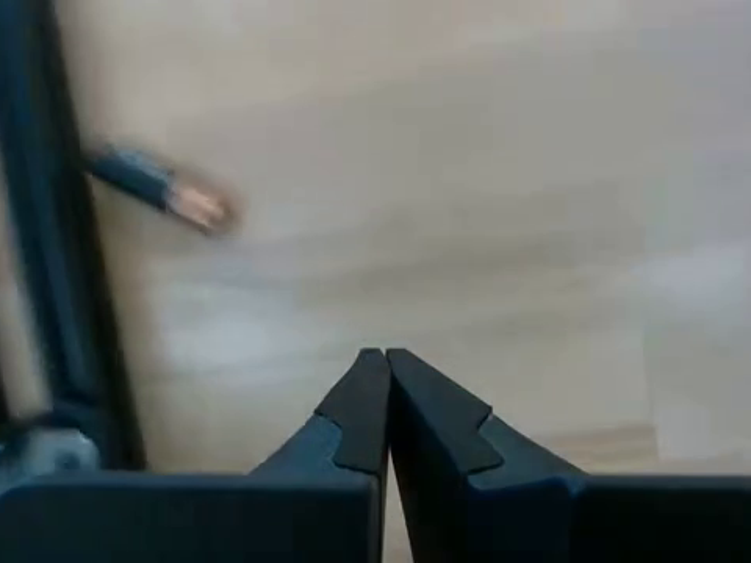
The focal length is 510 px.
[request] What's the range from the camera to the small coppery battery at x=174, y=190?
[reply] 17.4 centimetres
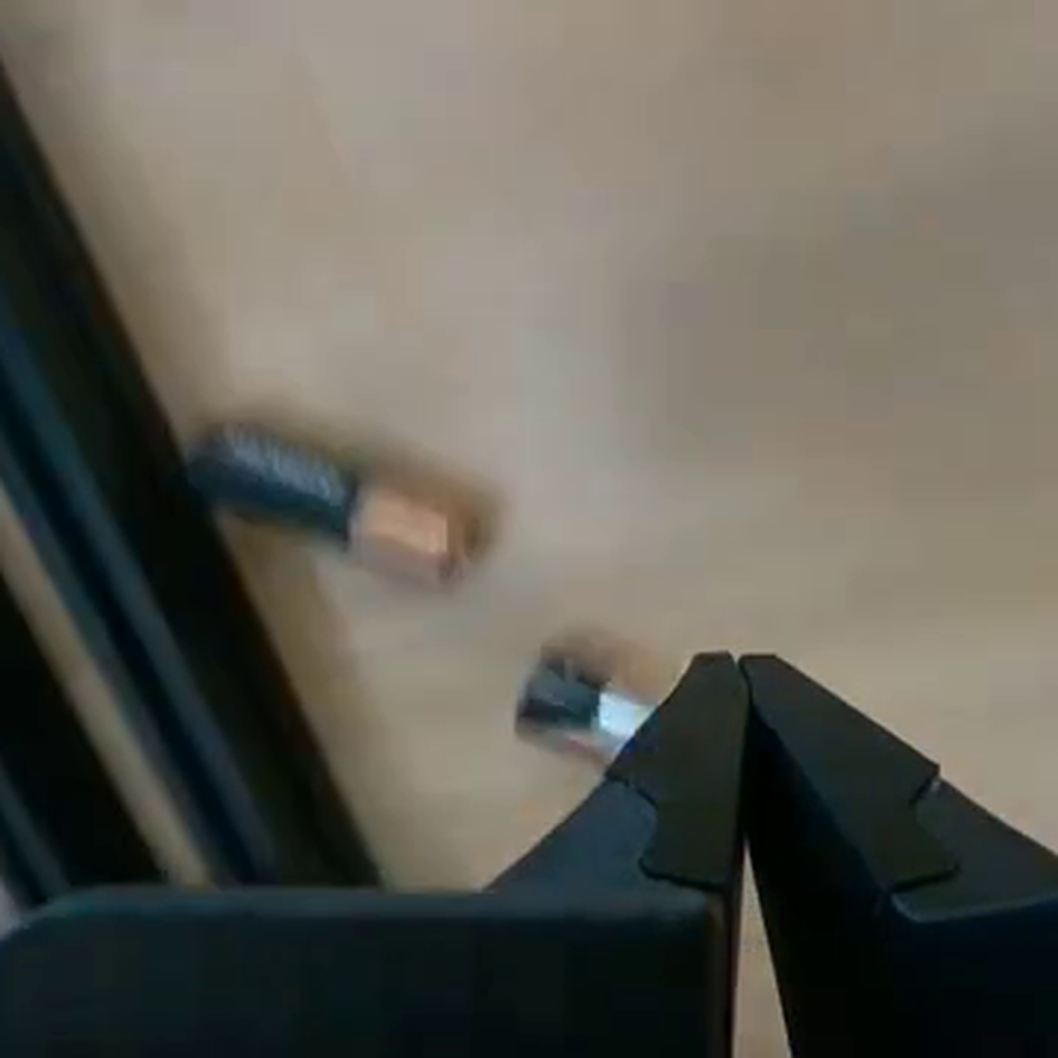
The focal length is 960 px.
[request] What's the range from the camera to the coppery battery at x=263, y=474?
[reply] 16.6 centimetres
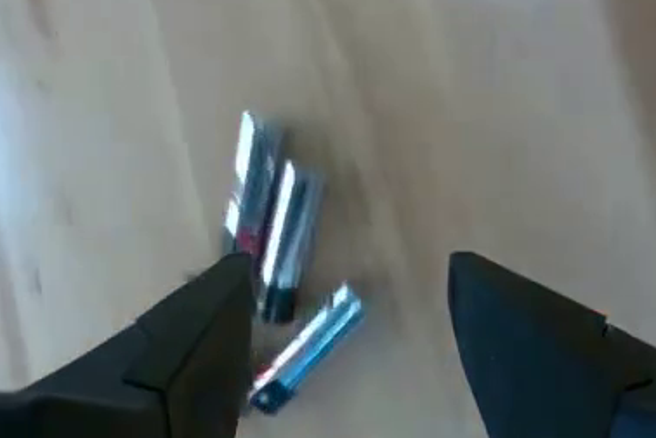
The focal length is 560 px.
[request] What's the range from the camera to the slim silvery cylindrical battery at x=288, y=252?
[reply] 17.5 centimetres
